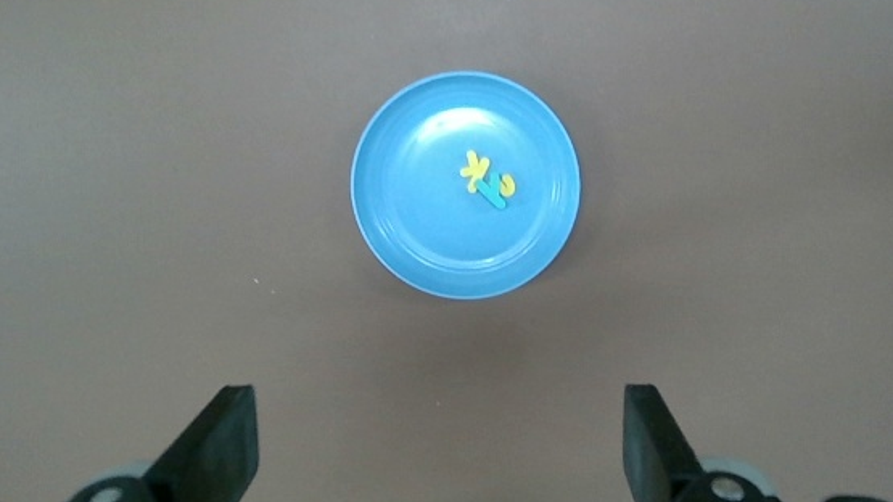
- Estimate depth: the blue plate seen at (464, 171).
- 554 millimetres.
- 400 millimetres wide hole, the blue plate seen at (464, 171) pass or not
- Yes.
